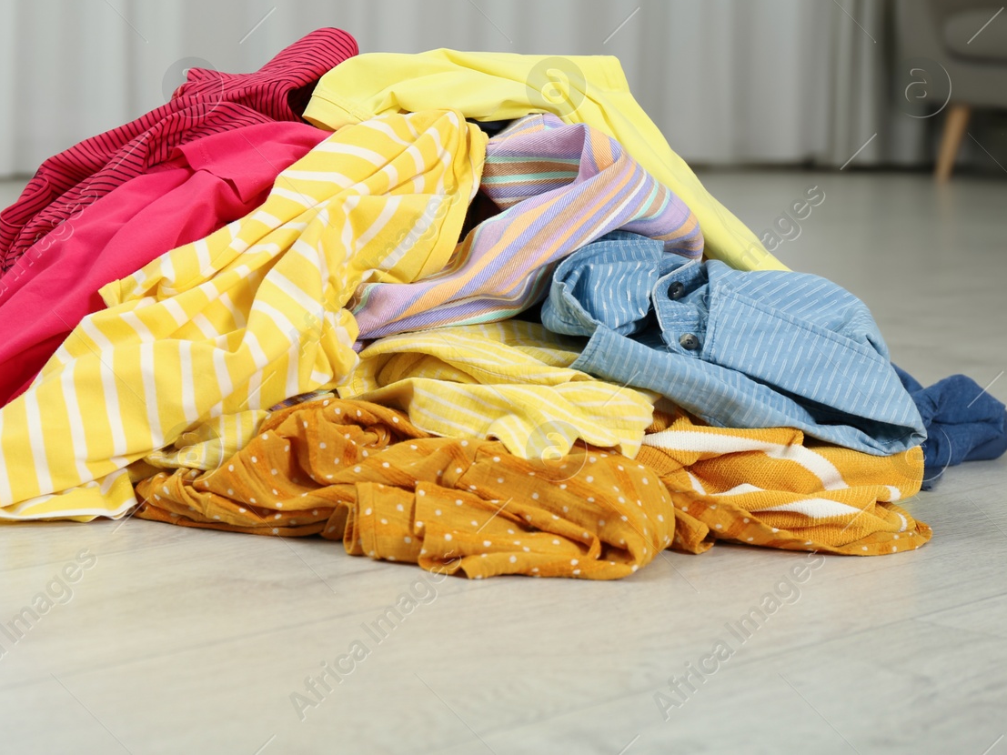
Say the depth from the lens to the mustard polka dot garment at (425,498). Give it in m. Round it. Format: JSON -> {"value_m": 1.68}
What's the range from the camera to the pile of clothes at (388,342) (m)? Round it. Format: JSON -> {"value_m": 1.86}
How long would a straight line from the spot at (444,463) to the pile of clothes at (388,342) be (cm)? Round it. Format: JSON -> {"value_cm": 17}
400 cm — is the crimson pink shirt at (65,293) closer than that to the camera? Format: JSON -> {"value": true}
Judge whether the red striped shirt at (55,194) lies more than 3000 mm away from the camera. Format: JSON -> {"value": false}
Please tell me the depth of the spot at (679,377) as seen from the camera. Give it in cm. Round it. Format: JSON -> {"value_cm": 178}
